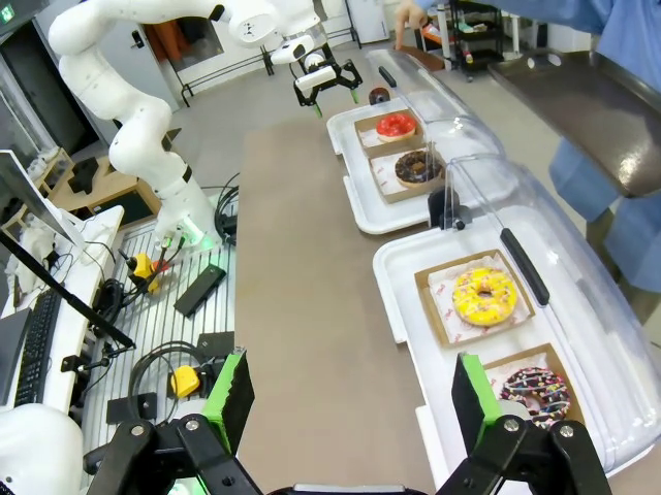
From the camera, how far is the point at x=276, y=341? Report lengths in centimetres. Maybe 58.8 cm.
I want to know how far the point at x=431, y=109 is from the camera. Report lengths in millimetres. Looks like 567 mm.
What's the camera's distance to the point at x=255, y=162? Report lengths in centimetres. The point at x=255, y=162 sits about 94.7 cm away.
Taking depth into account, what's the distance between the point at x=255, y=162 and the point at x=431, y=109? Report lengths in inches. Roughly 20.6 in.
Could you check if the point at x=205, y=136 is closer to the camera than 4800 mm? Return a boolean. true
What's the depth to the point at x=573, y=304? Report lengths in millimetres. Its depth is about 475 mm.
